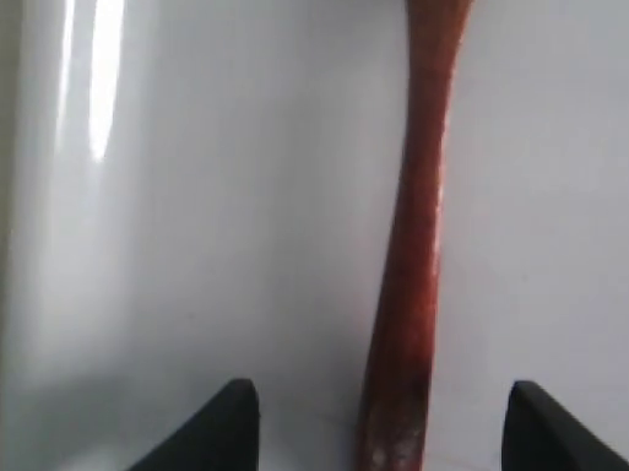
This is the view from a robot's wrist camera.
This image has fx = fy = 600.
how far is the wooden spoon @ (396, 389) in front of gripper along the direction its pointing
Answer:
0.5 in
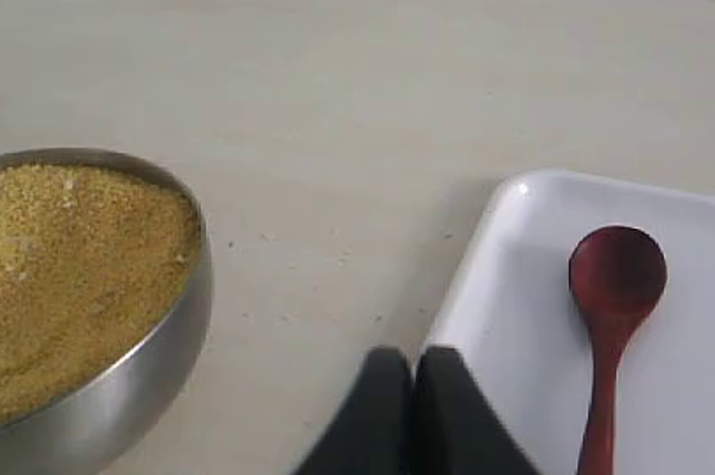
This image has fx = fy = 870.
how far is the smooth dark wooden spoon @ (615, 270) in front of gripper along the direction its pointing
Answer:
9.4 in
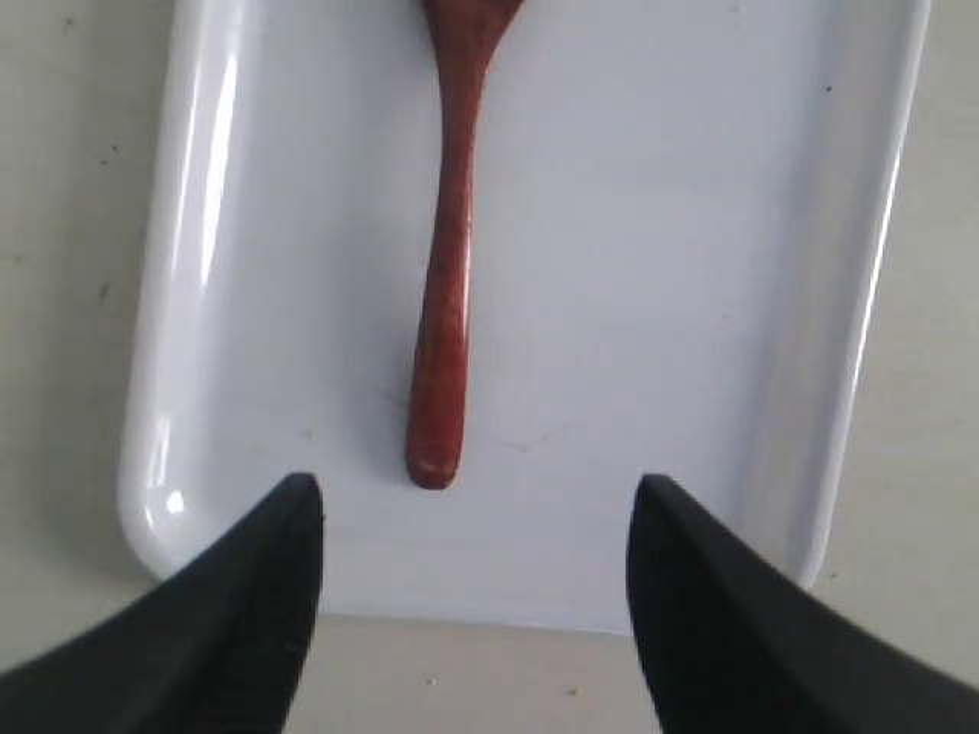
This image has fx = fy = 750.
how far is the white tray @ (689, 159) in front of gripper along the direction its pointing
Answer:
4.8 in
